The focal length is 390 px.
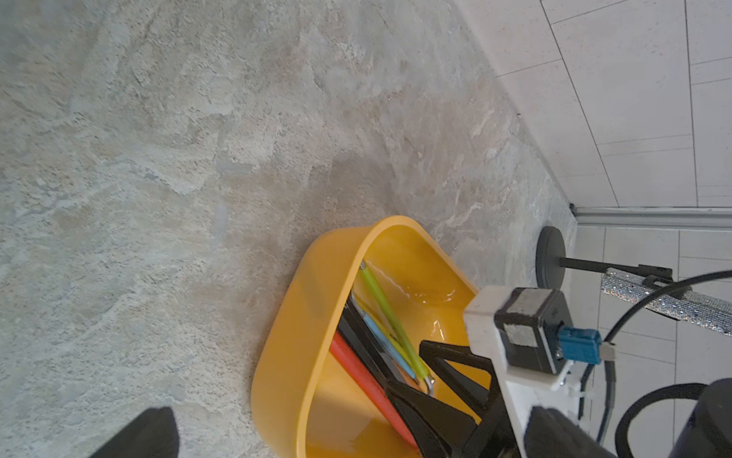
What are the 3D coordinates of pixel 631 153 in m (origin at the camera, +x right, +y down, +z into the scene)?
(0.422, -0.115, 0.621)

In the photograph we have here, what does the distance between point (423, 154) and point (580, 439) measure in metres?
0.320

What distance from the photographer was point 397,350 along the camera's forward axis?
335 mm

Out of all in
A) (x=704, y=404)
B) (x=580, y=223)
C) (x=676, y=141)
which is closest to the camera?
(x=704, y=404)

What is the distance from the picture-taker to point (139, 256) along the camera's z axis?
0.189 m

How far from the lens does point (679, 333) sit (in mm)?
710

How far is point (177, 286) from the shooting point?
205 mm

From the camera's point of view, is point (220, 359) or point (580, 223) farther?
point (580, 223)

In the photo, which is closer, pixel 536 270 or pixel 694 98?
pixel 694 98

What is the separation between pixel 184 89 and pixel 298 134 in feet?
0.262

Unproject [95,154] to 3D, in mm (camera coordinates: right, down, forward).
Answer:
(-126, -33, 172)

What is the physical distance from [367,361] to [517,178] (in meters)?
0.393

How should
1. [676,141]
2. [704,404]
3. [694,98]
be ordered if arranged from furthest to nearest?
[676,141] → [694,98] → [704,404]

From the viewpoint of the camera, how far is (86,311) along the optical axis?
0.174m

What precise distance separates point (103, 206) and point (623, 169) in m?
0.756

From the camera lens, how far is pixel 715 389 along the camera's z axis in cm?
19.6

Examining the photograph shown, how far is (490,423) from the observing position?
25.8cm

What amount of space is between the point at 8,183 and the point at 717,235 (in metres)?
0.965

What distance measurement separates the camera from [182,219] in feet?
0.671

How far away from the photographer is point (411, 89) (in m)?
0.362

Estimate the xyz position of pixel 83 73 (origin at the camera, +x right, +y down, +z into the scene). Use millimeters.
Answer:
(-129, -66, 166)

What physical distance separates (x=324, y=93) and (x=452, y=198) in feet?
0.682

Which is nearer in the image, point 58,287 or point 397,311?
point 58,287
